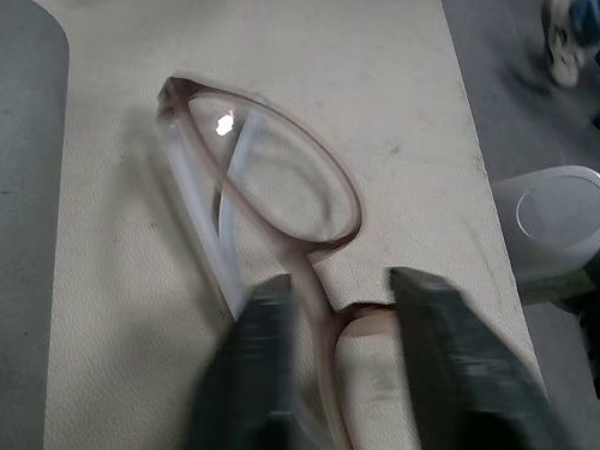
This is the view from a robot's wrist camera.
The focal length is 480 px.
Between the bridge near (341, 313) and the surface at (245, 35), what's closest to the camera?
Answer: the bridge near (341, 313)
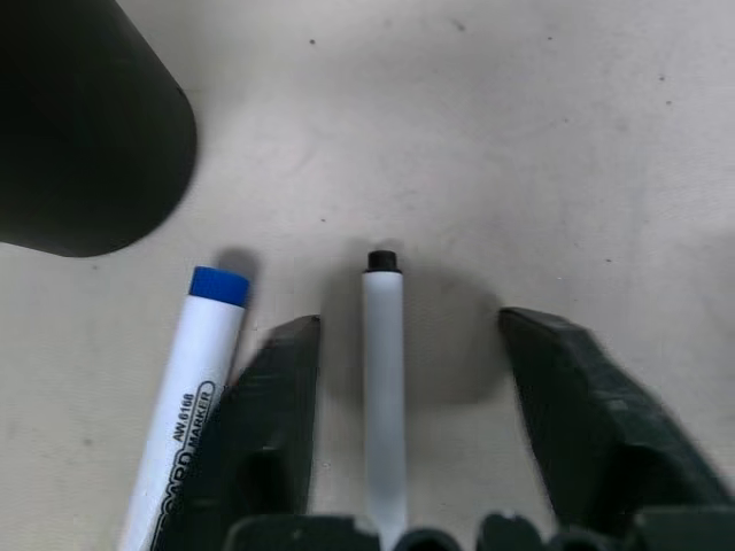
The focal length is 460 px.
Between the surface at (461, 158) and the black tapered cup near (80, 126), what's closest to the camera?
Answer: the black tapered cup near (80, 126)
